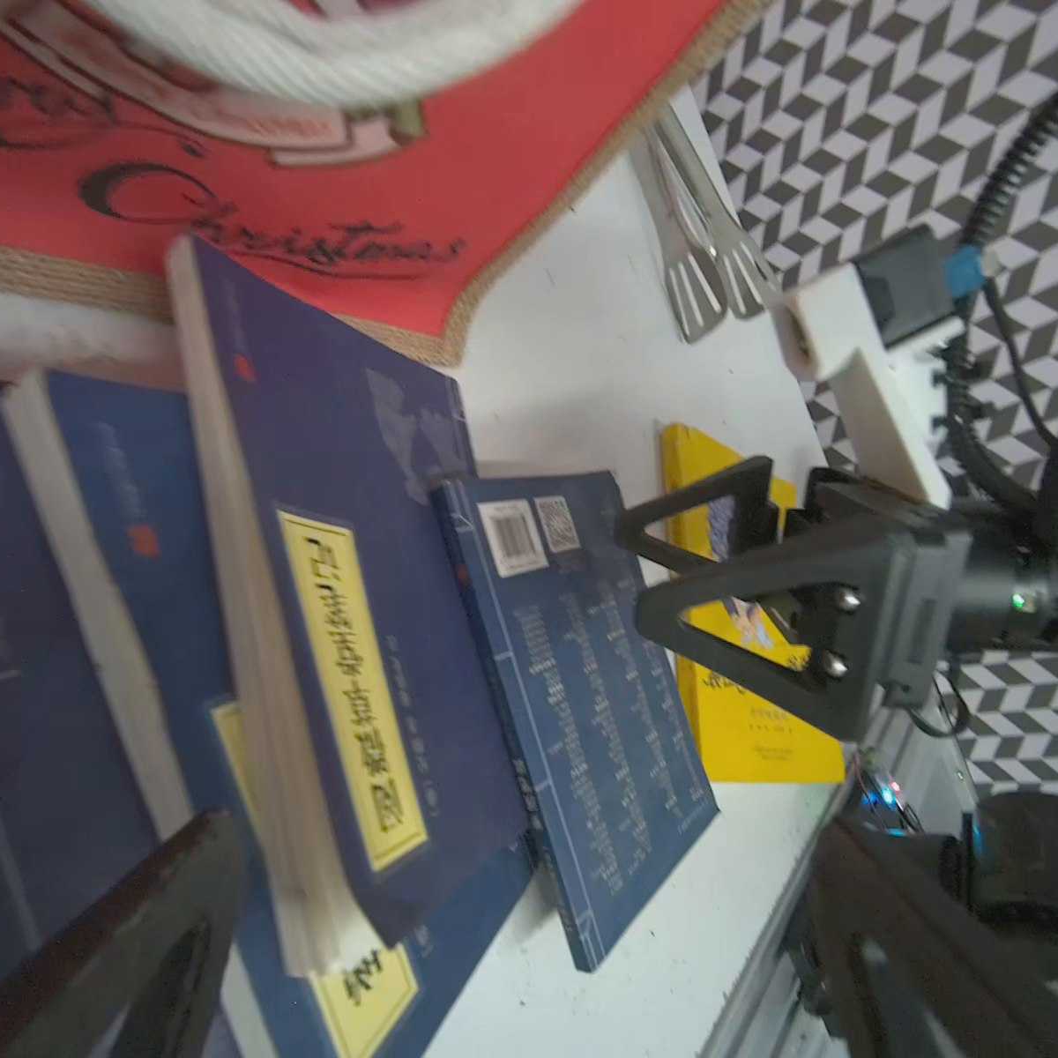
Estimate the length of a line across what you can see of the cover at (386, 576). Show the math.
Physical size ≈ 18.1 cm
Endpoints: (321, 311), (462, 880)
Apparent size = √((462 - 321)² + (880 - 311)²) = 586 px
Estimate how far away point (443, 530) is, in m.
0.232
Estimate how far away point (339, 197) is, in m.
0.189
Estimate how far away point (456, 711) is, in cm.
20.4
